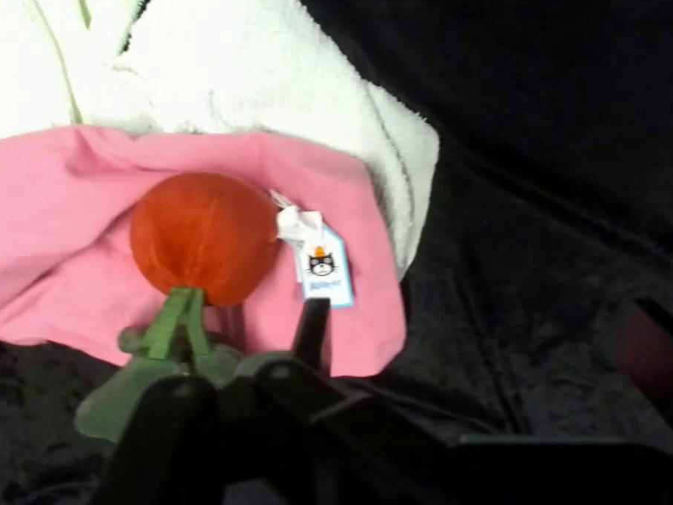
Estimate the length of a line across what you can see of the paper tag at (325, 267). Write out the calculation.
True size ≈ 3.1 cm
Endpoints: (298, 272), (347, 264)
Size in pixels = √((347 − 298)² + (272 − 264)²) = 50 px
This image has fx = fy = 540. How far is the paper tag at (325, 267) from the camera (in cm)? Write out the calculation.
Depth = focal length × true size / size in pixels = 540 × 3.1 / 50 = 33.5 cm
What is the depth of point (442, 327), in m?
0.382
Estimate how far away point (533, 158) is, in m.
0.350
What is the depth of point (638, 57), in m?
0.330
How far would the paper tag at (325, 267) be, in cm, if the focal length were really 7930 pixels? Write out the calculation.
Depth = focal length × true size / size in pixels = 7930 × 3.1 / 50 = 491.7 cm
